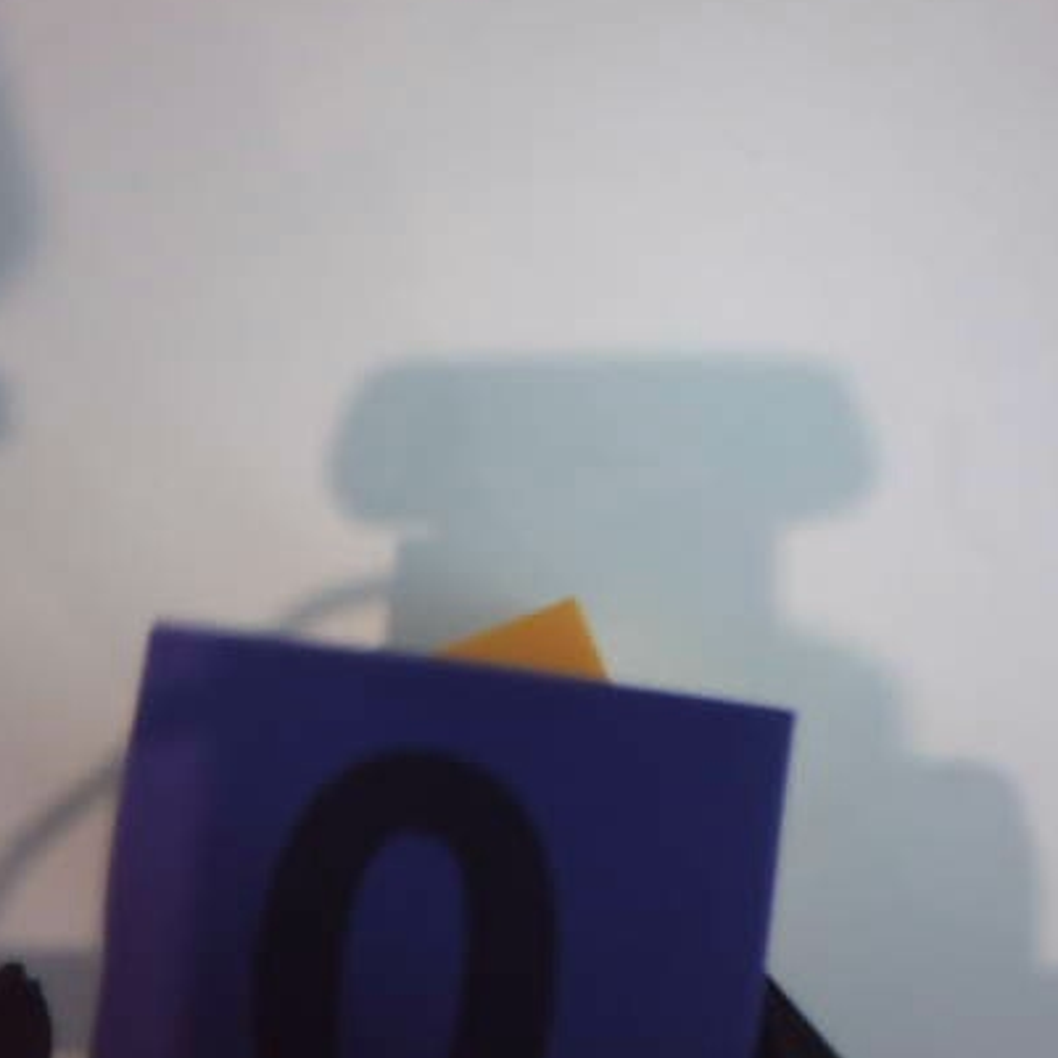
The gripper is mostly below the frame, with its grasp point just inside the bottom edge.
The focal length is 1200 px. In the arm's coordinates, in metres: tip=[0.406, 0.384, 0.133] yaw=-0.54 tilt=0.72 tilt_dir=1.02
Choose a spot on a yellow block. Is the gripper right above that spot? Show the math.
Yellow block: pixel (547, 642)
Going straight down, the gripper lands at: (393, 1014)
Error right in the picture ~ 0.013 m
Error up in the picture ~ 0.033 m
Picture right, in the arm's axes = (cos(yaw), sin(yaw)) = (cos(-0.54), sin(-0.54)) = (0.858, -0.514)
Picture up, in the arm's axes = (-sin(yaw), cos(yaw)) = (0.514, 0.858)
Move = error right * picture right + error up * picture up = 0.013 * (0.858, -0.514) + 0.033 * (0.514, 0.858) = (0.028, 0.022) m
New position = tip + move = (0.406, 0.384) + (0.028, 0.022) = (0.434, 0.406) m
Distance to move = sqrt(0.028**2 + 0.022**2) = 0.036 m
Lined up (within 0.02 m)? 0.036 >= 0.02, so no
